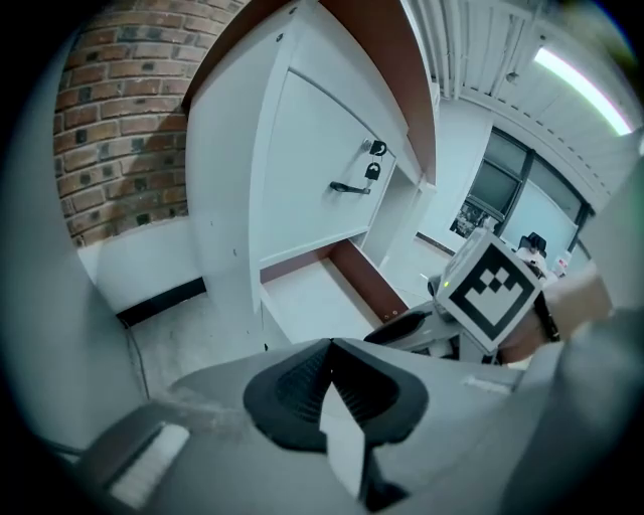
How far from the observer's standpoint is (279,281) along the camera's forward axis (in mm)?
356

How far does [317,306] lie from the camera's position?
0.360 metres

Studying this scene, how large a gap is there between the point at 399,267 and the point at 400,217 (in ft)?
2.268

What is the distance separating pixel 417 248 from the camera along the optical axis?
1.859 meters

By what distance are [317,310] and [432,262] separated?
1873 millimetres

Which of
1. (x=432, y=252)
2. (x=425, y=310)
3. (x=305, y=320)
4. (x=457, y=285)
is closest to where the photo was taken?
(x=457, y=285)

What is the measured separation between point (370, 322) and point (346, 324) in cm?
7.8

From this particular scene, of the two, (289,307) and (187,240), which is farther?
(187,240)

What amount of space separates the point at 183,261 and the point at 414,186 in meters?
1.039

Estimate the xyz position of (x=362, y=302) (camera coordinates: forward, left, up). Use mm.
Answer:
(421, -108, -119)

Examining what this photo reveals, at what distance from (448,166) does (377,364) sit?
2980 mm

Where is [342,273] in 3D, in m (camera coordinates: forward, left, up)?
(0.447, -0.052, -0.036)

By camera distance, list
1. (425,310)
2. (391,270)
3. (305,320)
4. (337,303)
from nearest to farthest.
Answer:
1. (425,310)
2. (305,320)
3. (337,303)
4. (391,270)

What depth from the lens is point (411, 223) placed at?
56.66 inches

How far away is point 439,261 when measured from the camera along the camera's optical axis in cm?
177.1

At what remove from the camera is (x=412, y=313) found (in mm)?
170

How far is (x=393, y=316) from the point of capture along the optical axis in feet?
1.242

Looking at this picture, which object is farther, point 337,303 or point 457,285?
point 337,303

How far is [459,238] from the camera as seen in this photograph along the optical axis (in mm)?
2026

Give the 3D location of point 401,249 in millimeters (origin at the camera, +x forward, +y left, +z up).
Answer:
(1648, -889, 129)

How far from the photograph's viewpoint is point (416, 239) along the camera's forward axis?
2.228m

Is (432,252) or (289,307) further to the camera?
(432,252)

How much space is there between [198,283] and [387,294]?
0.659 m
